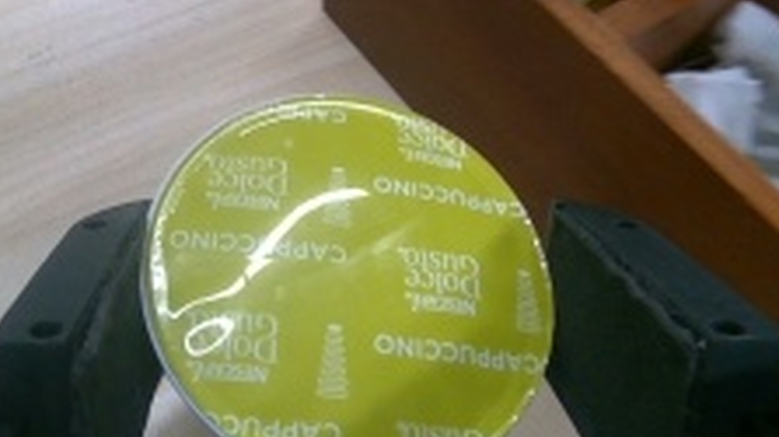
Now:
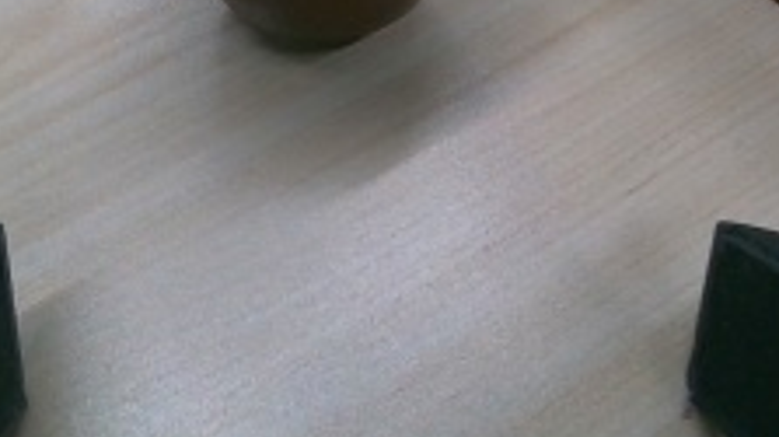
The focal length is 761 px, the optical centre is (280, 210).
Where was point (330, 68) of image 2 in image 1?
hidden
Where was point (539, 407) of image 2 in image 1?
out of view
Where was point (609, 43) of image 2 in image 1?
hidden
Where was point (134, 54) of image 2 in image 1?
hidden
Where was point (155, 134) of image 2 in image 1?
out of view
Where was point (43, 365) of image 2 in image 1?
out of view
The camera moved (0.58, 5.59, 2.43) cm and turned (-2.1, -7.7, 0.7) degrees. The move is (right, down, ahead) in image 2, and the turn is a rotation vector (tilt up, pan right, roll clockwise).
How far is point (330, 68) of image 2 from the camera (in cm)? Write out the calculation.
In image 1: hidden, so can't triangulate
Depth by eye ~ 13.0 cm
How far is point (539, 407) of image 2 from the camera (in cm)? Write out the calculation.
In image 1: out of view, so can't triangulate
Depth by eye ~ 10.4 cm
